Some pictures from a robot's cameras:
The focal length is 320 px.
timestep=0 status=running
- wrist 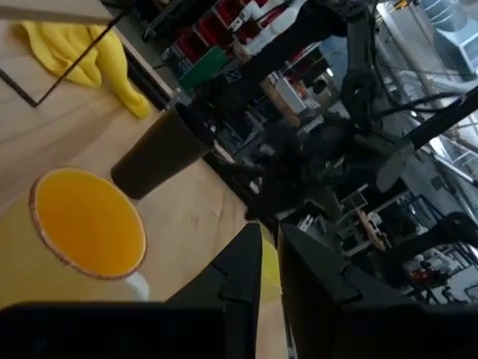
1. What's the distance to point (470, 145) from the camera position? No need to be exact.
Around 12 ft.
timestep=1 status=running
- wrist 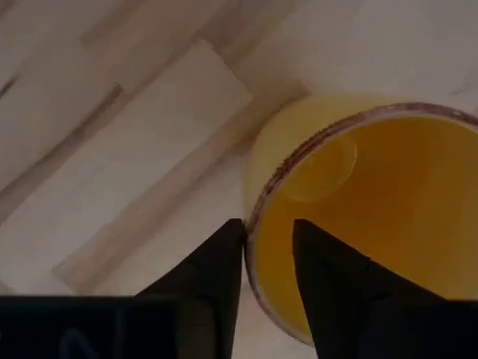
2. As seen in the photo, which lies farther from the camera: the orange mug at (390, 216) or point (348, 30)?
Point (348, 30).
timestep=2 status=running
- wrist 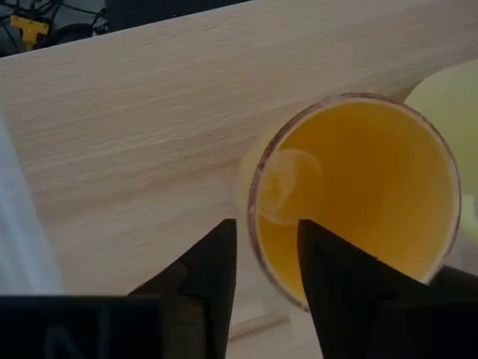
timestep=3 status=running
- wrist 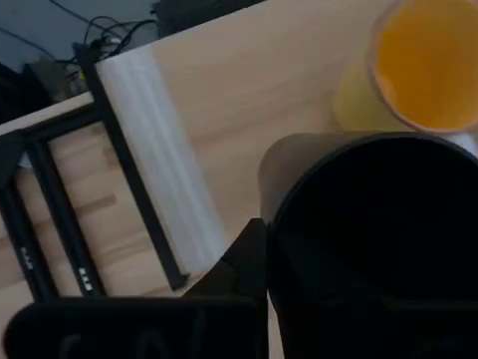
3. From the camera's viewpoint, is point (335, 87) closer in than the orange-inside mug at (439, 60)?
No.
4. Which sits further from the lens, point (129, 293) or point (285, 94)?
Point (129, 293) sits farther back.
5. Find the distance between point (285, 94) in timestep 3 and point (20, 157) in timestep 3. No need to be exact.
Straight line: 1 ft.
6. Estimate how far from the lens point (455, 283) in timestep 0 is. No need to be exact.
Point (455, 283) in timestep 0 sits about 10 ft away.
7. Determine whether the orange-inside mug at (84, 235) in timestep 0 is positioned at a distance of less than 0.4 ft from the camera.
No.
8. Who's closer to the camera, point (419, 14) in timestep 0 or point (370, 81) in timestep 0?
Going with point (370, 81) in timestep 0.
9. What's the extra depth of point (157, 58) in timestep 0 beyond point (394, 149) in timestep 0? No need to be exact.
Roughly 10 ft.
